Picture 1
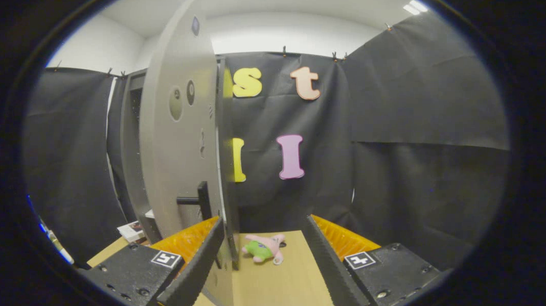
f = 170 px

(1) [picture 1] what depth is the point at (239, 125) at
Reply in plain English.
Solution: 99.2 cm.
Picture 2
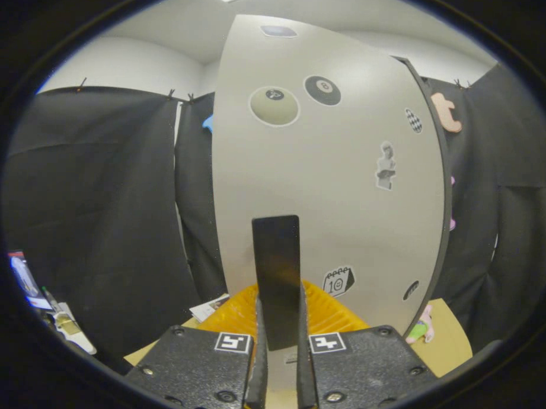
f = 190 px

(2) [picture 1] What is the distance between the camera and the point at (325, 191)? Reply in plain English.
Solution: Roughly 103.8 cm from the viewpoint.
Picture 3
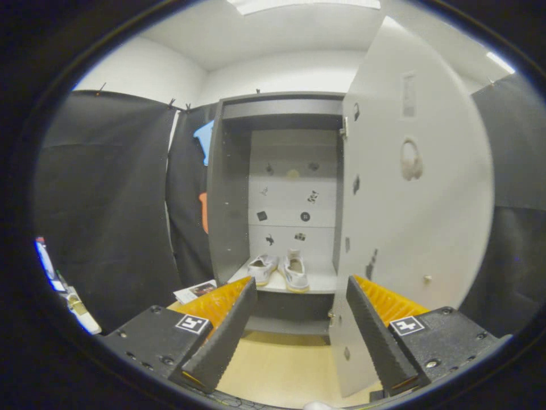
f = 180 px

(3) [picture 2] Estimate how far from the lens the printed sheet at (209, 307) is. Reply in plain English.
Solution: It's 63.1 cm away.
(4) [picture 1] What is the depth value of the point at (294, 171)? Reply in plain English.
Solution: Approximately 102.6 cm.
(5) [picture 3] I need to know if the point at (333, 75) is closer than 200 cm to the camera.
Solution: yes
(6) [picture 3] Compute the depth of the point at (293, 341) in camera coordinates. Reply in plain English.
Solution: Approximately 53.5 cm.
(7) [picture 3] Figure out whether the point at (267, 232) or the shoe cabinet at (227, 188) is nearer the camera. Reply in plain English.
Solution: Looks like the shoe cabinet at (227, 188).
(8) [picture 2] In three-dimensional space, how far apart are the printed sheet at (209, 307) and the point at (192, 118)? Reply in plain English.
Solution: Just about 119.2 cm.
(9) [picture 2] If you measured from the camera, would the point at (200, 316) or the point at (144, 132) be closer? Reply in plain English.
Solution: the point at (200, 316)
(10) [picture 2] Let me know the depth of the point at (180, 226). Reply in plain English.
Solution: Roughly 100.9 cm from the viewpoint.
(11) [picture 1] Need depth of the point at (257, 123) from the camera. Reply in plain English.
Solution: It's roughly 99.6 cm from the lens.
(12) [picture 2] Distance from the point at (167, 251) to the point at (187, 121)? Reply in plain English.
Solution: I get 90.3 cm.
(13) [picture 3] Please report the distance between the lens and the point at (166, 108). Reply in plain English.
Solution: Roughly 96.0 cm.
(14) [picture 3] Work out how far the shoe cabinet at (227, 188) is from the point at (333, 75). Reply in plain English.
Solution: About 119.7 cm, straight-line.
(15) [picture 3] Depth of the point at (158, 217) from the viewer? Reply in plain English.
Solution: Its depth is about 101.9 cm.
